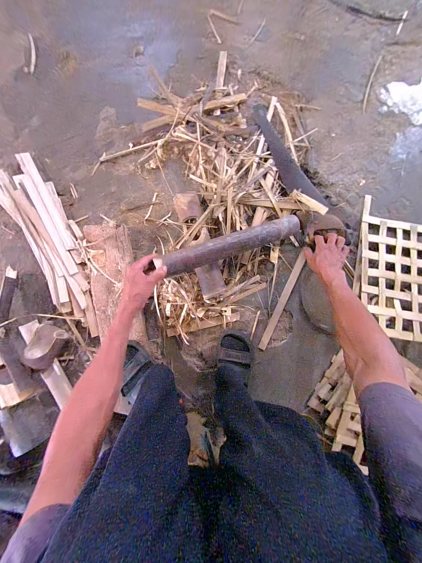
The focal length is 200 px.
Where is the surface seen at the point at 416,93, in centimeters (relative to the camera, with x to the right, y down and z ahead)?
(64.9, -59.2, 61.7)

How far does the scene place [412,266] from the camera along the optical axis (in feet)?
1.885

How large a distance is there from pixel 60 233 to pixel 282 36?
2.995 feet

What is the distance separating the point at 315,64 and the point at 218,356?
95.4cm

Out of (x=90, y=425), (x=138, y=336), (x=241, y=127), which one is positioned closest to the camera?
(x=90, y=425)

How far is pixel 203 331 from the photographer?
592mm

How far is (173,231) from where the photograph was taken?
60.2cm

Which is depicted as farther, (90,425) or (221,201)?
(221,201)

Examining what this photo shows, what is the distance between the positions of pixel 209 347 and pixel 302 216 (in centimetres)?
48.7

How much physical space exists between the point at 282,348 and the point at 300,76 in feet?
2.797

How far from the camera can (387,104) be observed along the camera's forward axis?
2.020 ft

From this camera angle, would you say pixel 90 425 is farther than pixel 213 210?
No

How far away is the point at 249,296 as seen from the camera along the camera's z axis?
23.47 inches

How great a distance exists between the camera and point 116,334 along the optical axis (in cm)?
37.5

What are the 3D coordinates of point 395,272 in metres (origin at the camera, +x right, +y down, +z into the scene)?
(0.532, -0.026, 0.565)

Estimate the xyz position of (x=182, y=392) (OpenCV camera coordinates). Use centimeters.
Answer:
(-8.6, 34.1, 59.7)

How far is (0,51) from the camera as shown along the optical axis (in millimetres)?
599

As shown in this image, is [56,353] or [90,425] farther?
[56,353]

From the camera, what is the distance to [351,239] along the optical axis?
0.604 meters

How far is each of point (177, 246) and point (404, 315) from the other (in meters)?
0.672

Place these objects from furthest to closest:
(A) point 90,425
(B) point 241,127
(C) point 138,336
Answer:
(B) point 241,127, (C) point 138,336, (A) point 90,425

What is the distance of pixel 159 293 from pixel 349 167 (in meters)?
0.719

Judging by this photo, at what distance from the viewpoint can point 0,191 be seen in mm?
592
